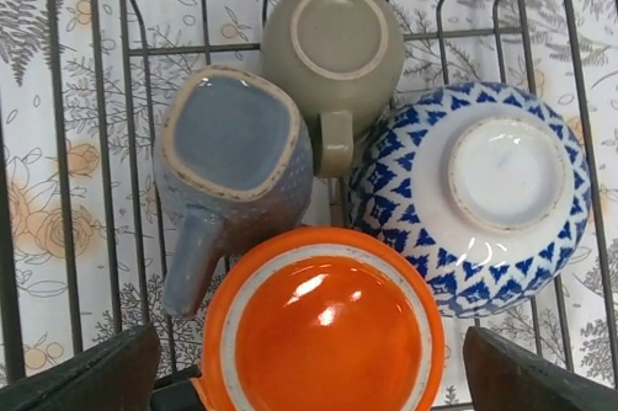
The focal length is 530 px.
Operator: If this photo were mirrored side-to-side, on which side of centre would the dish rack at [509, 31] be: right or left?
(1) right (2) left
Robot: 2
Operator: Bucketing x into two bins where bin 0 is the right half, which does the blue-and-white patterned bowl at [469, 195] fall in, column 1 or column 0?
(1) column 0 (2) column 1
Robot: 1
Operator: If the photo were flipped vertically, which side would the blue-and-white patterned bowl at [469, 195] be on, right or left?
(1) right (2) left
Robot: 1
